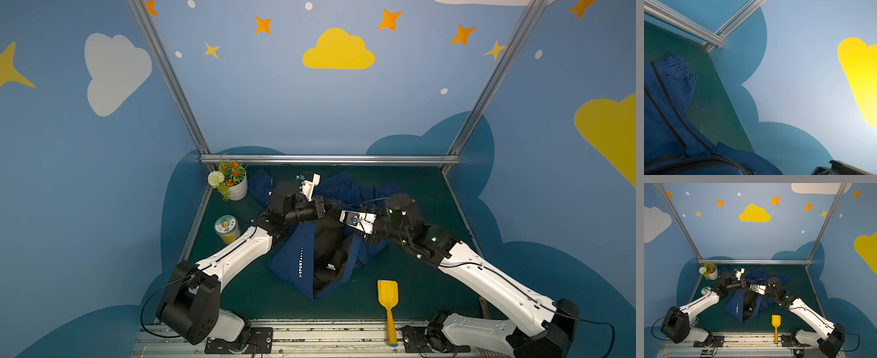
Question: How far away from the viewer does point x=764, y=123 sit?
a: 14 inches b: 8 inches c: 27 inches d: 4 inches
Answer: c

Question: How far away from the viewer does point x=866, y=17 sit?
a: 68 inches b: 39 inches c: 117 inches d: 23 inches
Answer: d

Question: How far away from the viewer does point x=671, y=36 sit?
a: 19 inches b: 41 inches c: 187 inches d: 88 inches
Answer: a

